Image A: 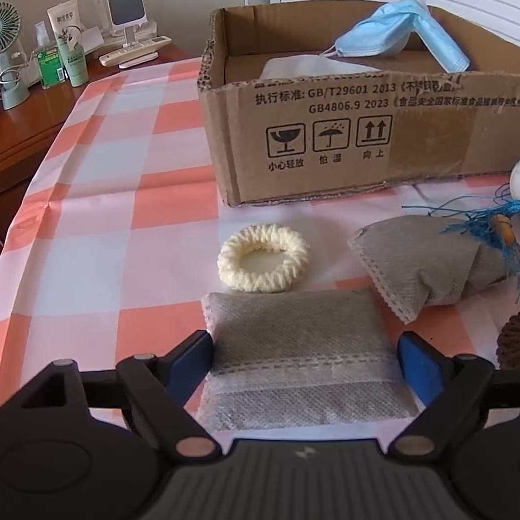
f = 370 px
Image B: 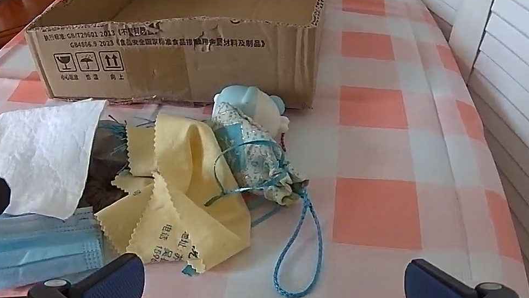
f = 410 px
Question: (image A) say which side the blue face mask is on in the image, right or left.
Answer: right

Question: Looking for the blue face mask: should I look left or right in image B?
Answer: left

